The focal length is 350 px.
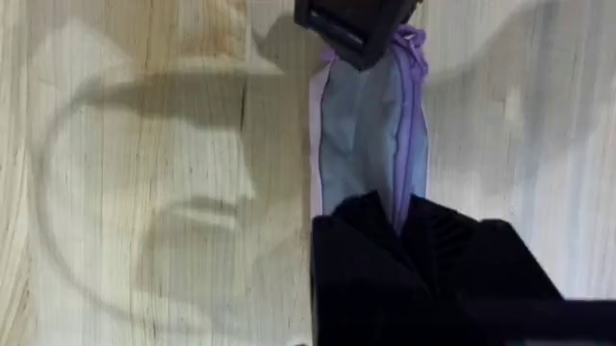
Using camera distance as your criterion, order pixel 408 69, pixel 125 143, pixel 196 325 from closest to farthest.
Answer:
pixel 408 69
pixel 125 143
pixel 196 325

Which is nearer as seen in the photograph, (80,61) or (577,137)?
(80,61)

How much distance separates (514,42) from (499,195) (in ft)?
0.41

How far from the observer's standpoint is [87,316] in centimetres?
24.7

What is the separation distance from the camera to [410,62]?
0.620ft

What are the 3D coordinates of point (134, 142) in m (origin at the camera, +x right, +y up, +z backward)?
(-0.118, 0.023, -0.242)

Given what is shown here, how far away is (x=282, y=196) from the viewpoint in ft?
0.86

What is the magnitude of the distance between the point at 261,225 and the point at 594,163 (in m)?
0.29

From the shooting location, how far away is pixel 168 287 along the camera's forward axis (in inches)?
10.05

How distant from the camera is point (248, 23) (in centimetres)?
24.7

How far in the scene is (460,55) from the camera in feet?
0.91

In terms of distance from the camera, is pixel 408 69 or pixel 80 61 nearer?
pixel 408 69

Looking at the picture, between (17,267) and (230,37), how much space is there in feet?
0.70

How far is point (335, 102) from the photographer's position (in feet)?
0.73

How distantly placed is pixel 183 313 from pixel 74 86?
0.17 m

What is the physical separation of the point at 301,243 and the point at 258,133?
90mm

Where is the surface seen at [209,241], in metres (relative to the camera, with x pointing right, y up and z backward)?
(-0.070, -0.048, -0.257)

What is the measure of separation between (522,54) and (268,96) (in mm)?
210

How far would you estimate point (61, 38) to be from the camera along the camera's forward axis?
228 millimetres

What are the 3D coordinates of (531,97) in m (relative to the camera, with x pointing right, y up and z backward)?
(0.188, 0.066, -0.291)

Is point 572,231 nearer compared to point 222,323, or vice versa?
point 222,323

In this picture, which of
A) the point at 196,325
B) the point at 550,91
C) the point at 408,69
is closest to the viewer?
the point at 408,69

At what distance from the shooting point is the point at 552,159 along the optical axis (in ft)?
0.98
